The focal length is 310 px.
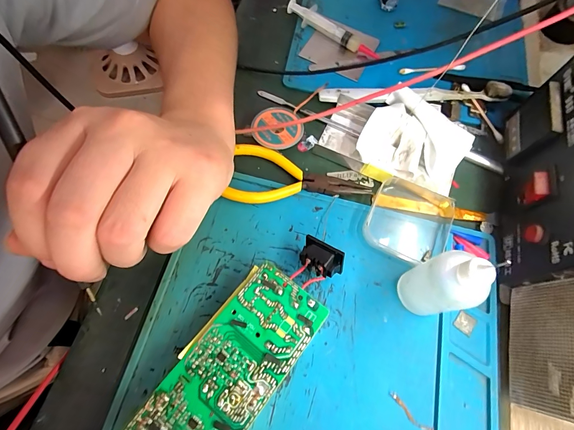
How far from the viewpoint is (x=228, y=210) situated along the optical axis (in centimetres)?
25.6

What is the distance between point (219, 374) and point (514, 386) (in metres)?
0.196

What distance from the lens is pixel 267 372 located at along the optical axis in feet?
0.638

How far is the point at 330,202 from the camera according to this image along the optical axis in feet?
0.869

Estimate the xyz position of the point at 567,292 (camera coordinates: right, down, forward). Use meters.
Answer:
(0.171, 0.047, 0.191)

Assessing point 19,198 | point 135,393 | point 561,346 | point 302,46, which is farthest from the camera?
point 302,46

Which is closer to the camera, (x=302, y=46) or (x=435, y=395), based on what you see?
(x=435, y=395)

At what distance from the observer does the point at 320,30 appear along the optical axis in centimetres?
33.3

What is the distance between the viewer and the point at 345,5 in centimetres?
35.9

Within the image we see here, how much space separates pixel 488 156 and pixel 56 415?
1.272 ft

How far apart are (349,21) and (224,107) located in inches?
8.59

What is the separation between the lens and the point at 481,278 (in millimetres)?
171

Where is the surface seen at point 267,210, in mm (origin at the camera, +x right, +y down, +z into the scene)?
(-16, -4, 259)

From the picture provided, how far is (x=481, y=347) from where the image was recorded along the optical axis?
0.740 ft

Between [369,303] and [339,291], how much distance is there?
24mm

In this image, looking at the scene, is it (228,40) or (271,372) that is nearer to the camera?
(271,372)

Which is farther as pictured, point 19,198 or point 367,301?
point 367,301

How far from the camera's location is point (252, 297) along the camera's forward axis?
210 mm

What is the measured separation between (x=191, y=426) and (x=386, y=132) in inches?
10.52

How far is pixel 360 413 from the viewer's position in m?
0.210

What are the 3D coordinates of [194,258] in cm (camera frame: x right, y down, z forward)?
(-7.1, 3.3, 23.9)

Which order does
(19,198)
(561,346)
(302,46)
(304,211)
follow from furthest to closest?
(302,46) > (304,211) > (561,346) > (19,198)
